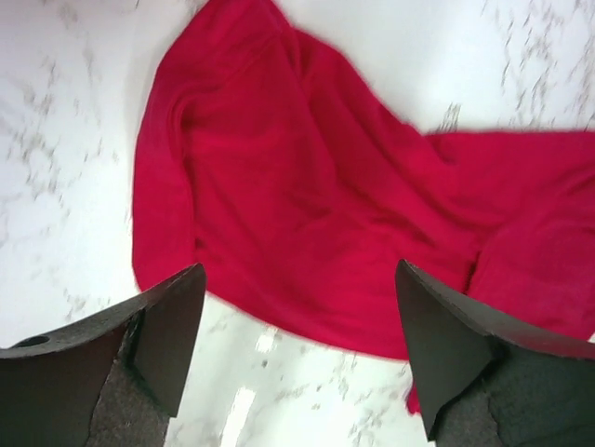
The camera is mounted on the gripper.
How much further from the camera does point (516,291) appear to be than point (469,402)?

0.33 metres

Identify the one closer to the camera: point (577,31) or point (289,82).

point (289,82)

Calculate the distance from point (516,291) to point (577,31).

0.27 metres

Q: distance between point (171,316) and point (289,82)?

0.23 metres

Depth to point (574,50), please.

0.34 metres

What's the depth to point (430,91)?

0.32 metres

